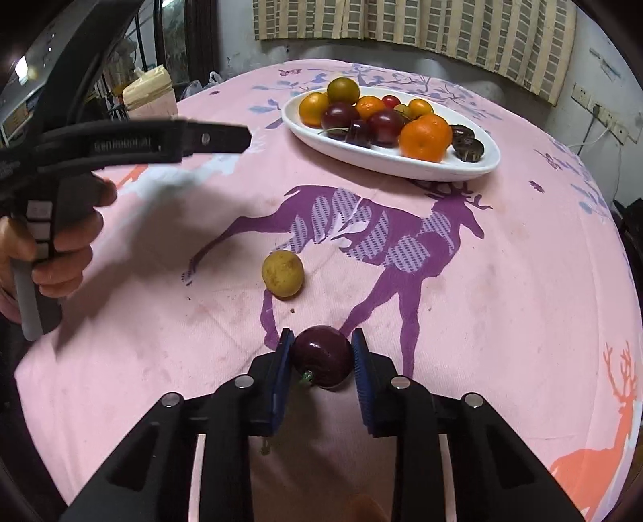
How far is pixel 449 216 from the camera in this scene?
0.177 meters

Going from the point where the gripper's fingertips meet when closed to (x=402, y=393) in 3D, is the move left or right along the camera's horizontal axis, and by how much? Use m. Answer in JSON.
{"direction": "right", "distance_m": 0.024}

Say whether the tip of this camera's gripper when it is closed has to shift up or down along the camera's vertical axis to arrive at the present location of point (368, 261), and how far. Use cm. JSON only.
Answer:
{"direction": "up", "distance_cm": 4.4}

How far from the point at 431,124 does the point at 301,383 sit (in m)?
0.226

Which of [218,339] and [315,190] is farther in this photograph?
[315,190]

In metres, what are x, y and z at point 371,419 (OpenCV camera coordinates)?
(0.015, 0.044, 0.065)

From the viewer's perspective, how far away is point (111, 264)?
15.8 centimetres

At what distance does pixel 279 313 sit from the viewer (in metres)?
0.138

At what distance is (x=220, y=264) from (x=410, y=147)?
7.21 inches

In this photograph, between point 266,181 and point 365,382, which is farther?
point 266,181

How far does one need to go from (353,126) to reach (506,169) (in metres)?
0.209

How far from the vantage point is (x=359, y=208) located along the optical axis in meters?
0.181

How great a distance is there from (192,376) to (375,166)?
193 mm

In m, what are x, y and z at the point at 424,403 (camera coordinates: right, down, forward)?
(0.031, 0.040, 0.063)

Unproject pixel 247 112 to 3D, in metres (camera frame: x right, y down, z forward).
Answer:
(-0.116, -0.248, 0.309)

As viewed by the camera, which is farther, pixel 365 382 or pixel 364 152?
pixel 364 152

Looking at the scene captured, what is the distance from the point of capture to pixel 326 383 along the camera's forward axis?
107 millimetres

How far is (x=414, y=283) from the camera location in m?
0.146

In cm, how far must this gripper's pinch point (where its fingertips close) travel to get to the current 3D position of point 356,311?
2.5

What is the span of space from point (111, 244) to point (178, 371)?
6.11 inches

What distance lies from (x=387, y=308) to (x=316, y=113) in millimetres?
222

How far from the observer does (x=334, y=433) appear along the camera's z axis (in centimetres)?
10.0

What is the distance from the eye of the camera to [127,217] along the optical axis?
0.189 m

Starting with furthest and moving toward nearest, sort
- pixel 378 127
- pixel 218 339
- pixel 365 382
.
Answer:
pixel 378 127 > pixel 218 339 > pixel 365 382

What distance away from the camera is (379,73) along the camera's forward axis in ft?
1.484

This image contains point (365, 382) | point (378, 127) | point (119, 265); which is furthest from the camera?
point (378, 127)

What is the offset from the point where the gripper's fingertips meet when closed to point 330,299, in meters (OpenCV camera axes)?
(0.003, -0.022, 0.014)
